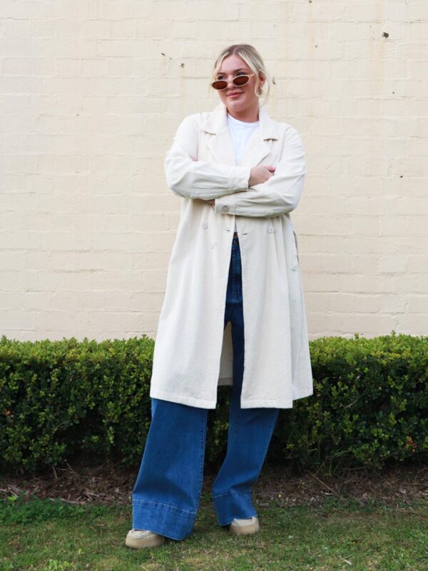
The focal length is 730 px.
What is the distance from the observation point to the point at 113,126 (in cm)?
484

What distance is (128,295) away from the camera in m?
4.86

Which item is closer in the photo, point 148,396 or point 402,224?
point 148,396

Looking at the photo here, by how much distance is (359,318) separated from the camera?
4.88 metres

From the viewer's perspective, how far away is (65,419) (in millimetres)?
4004

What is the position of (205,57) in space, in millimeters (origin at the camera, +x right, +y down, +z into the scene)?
(-54, -1505, 4836)

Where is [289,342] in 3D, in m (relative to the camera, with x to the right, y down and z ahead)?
(0.35, 0.26, 3.42)

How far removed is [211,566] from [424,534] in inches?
43.4

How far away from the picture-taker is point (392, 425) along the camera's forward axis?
13.4 ft

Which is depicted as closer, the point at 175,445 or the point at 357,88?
the point at 175,445

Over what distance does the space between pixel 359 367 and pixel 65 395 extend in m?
1.64

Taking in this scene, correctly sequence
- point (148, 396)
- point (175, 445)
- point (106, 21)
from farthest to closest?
1. point (106, 21)
2. point (148, 396)
3. point (175, 445)

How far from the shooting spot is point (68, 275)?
15.9ft

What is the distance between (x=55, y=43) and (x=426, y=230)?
275cm

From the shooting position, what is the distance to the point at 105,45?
484 cm

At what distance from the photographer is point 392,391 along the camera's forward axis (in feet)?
13.5

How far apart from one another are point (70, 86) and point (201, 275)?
2.13 m

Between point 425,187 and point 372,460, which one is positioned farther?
point 425,187

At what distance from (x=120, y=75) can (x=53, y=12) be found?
2.01 ft

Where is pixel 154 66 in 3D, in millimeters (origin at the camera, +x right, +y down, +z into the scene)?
(-394, -1451, 4844)

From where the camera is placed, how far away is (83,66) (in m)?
4.84

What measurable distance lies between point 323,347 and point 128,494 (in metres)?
1.39

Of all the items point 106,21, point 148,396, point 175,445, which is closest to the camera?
point 175,445
